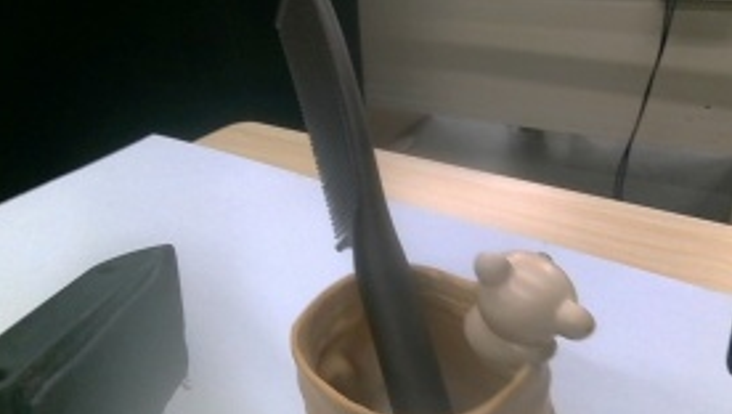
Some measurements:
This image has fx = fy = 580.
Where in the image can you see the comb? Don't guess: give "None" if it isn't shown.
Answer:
[356, 163]
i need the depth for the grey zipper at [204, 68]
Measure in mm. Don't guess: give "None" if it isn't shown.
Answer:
None
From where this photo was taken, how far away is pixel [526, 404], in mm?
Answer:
151 millimetres
